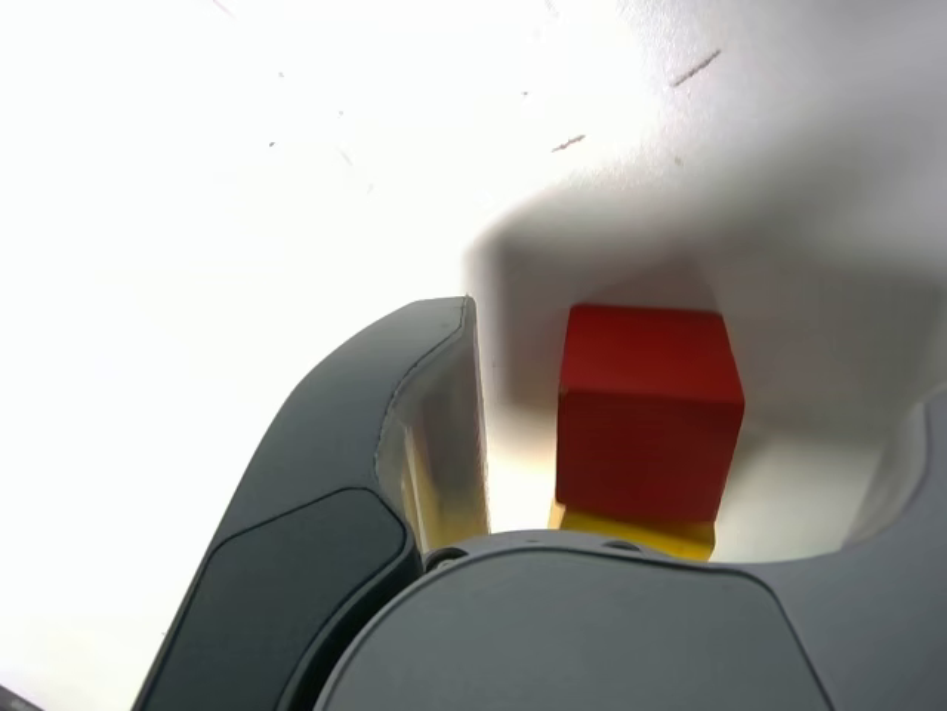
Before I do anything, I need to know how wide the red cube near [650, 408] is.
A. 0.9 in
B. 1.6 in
B. 1.6 in
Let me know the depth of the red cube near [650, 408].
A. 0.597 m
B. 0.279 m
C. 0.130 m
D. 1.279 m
C. 0.130 m
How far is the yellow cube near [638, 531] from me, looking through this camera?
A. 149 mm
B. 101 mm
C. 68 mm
A. 149 mm
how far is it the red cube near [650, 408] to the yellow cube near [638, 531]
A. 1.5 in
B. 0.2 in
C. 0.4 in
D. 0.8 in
A. 1.5 in
